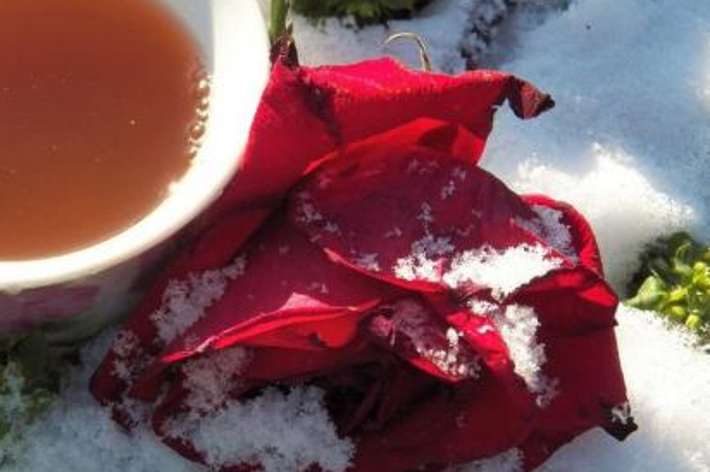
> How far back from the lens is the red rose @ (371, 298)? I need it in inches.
11.4
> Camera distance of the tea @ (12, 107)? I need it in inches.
13.2
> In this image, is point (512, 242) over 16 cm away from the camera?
yes
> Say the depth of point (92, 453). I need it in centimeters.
33.0
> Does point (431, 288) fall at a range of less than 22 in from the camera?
yes
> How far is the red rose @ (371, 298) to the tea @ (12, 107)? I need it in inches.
3.2
